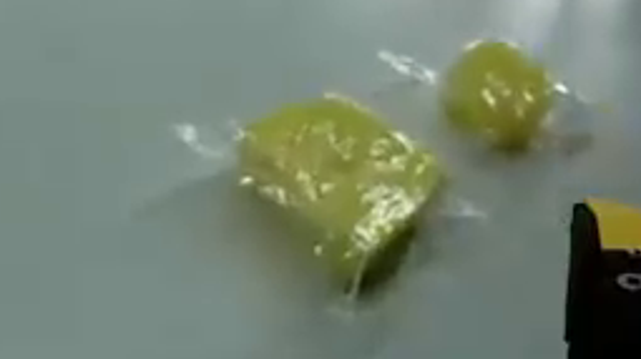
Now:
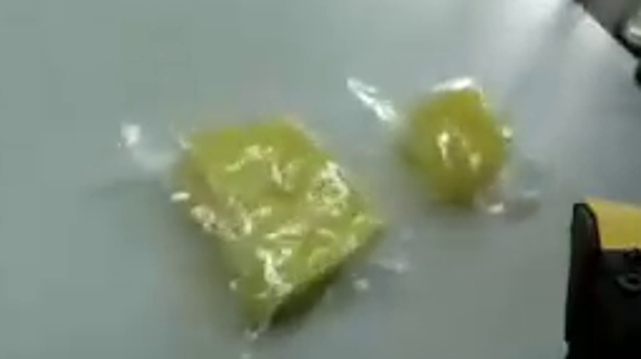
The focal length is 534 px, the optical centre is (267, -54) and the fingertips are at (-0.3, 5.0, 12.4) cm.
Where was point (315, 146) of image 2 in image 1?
[367, 115]
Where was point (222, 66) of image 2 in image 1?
[259, 65]
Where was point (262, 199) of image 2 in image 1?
[326, 171]
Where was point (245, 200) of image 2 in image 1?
[312, 173]
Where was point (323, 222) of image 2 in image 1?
[391, 180]
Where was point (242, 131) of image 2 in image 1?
[295, 113]
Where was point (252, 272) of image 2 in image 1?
[335, 233]
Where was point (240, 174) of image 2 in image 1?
[302, 149]
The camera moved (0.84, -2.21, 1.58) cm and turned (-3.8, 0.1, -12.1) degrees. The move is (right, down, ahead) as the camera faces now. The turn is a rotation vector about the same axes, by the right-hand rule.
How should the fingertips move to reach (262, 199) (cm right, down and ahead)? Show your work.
In image 1: (326, 171)
Lens distortion: too large to triangulate
Depth ≈ 21.4 cm
Right of the camera ≈ -0.2 cm
Down from the camera ≈ 11.0 cm
Offset = (right, down, depth) - fingertips = (-0.2, 11.0, 21.4) - (-0.3, 5.0, 12.4) = (0.1, 6.0, 9.0) cm
Between the fingers? no
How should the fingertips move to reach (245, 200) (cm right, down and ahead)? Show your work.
In image 1: (312, 173)
Lens distortion: too large to triangulate
Depth ≈ 21.1 cm
Right of the camera ≈ -0.9 cm
Down from the camera ≈ 11.0 cm
Offset = (right, down, depth) - fingertips = (-0.9, 11.0, 21.1) - (-0.3, 5.0, 12.4) = (-0.6, 6.0, 8.7) cm
Between the fingers? no
